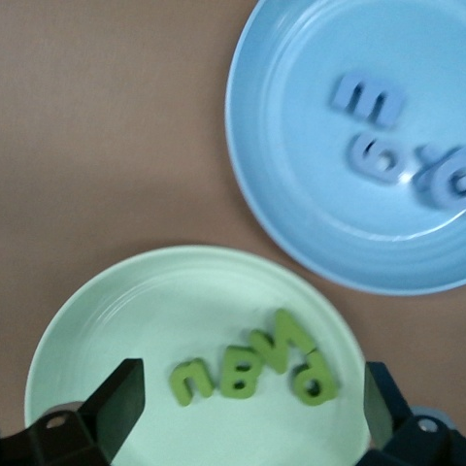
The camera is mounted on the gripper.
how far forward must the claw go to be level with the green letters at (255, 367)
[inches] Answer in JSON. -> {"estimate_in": 2.4}
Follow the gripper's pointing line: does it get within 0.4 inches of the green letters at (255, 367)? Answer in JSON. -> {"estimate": false}
